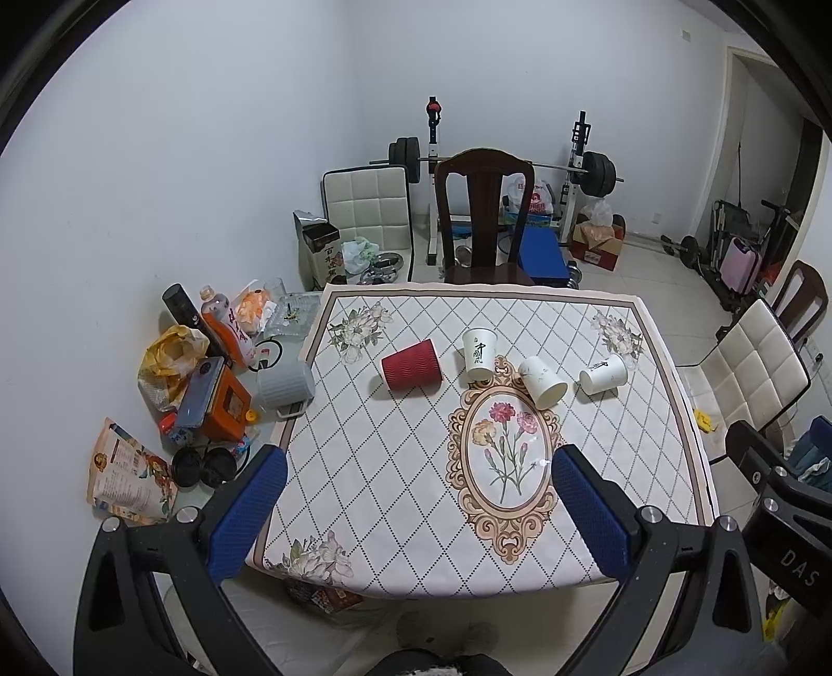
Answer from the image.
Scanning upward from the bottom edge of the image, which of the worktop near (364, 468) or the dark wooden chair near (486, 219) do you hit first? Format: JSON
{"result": "the worktop"}

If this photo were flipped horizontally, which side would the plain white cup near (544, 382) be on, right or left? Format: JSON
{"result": "left"}

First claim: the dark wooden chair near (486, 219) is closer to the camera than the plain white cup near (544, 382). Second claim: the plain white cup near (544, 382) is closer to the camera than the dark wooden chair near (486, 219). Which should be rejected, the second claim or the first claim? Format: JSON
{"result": "the first claim"}

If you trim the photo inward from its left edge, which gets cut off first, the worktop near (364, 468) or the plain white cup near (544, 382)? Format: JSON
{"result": "the worktop"}

